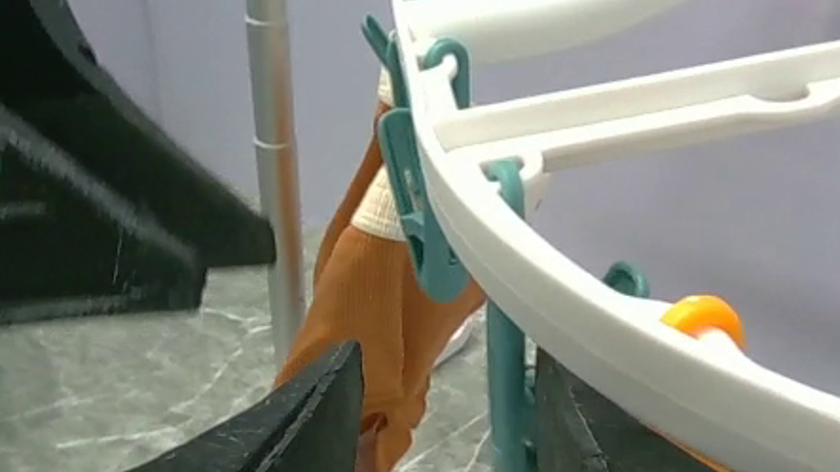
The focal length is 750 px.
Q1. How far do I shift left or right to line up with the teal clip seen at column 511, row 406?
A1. 1.4 centimeters right.

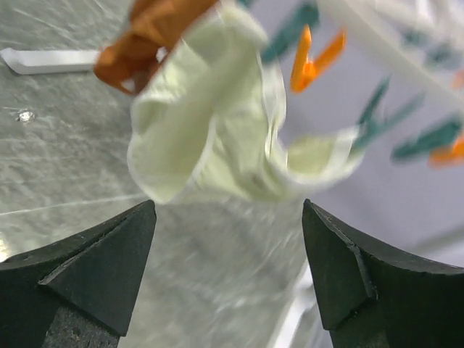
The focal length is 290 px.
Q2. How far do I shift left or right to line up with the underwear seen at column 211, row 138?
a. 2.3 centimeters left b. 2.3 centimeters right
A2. a

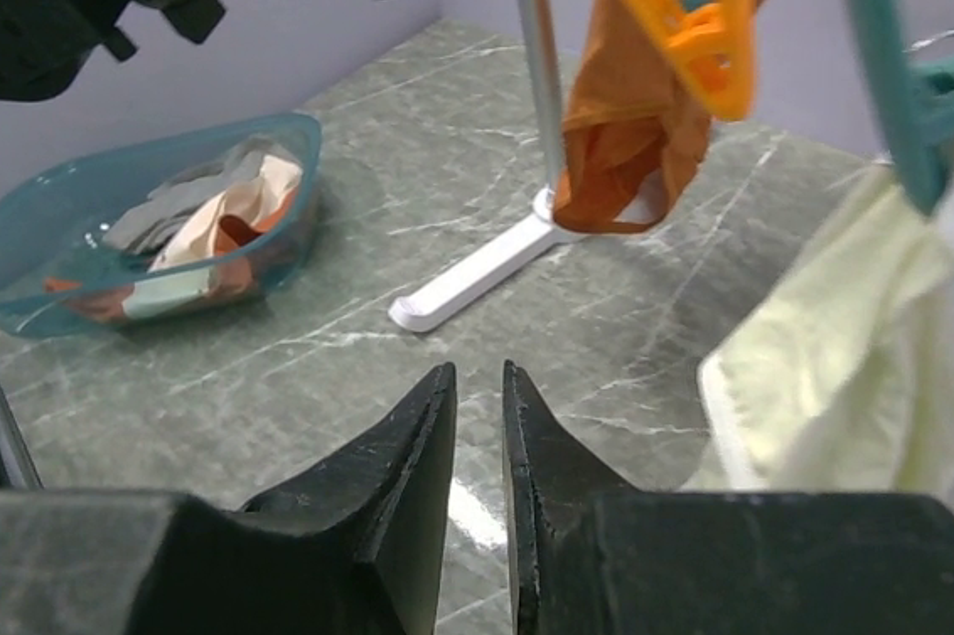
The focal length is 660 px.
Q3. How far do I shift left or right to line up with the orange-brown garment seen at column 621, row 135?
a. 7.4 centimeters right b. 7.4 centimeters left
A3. a

